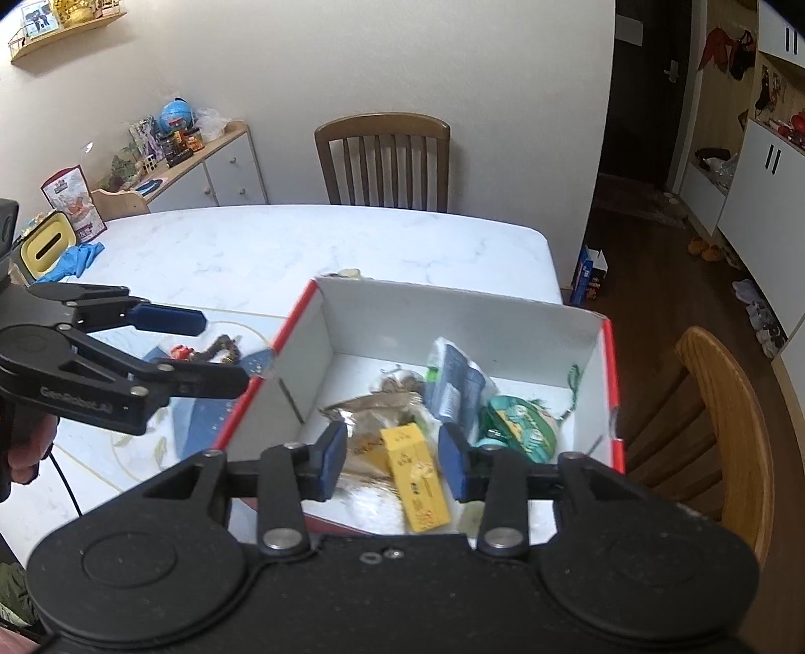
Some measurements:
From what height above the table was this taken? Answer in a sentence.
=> It's 329 millimetres up.
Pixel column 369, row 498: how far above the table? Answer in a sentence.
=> It's 29 millimetres up.
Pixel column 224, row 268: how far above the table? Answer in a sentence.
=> It's 0 millimetres up.
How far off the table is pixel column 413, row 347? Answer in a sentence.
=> Its height is 31 millimetres.
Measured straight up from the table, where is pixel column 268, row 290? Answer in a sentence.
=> It's 0 millimetres up.
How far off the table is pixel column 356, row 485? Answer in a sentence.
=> Its height is 27 millimetres.
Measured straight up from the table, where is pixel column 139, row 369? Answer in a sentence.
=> Its height is 225 millimetres.
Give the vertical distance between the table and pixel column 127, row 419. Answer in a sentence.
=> It's 221 millimetres up.
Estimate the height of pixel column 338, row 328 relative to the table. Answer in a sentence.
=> Its height is 44 millimetres.
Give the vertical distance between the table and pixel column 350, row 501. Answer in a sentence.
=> It's 25 millimetres up.
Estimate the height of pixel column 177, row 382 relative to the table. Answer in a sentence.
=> It's 207 millimetres up.
